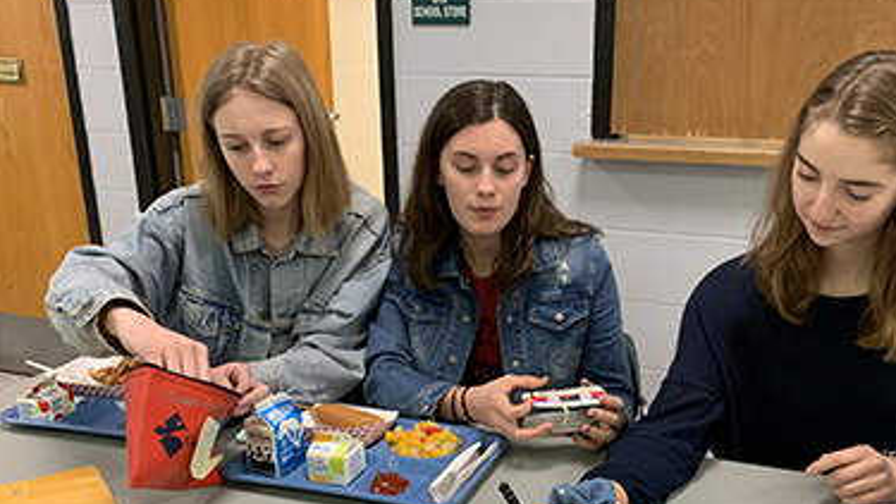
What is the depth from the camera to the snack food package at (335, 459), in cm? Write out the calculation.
Edge pixels: (305, 459), (366, 459)
Actual size parallel to the image plane ≈ 8.0 cm
Apparent size = 366 − 305 = 61 px
Focal length ≈ 820 px
Depth = focal length × actual size ÷ apparent size = 820 × 8.0 ÷ 61 = 107.5 cm
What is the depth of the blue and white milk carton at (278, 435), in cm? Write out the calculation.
Edge pixels: (277, 393), (277, 478)
Actual size parallel to the image plane ≈ 11.5 cm
Apparent size = 478 − 393 = 85 px
Depth = focal length × actual size ÷ apparent size = 820 × 11.5 ÷ 85 = 110.9 cm
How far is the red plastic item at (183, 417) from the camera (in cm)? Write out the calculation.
Edge pixels: (154, 366), (154, 490)
Actual size parallel to the image plane ≈ 15.8 cm
Apparent size = 490 − 366 = 124 px
Depth = focal length × actual size ÷ apparent size = 820 × 15.8 ÷ 124 = 104.5 cm
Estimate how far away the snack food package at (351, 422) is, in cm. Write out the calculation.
Edge pixels: (308, 410), (393, 424)
Actual size parallel to the image plane ≈ 12.9 cm
Apparent size = √((393 − 308)² + (424 − 410)²) = 86 px
Depth = focal length × actual size ÷ apparent size = 820 × 12.9 ÷ 86 = 123.0 cm
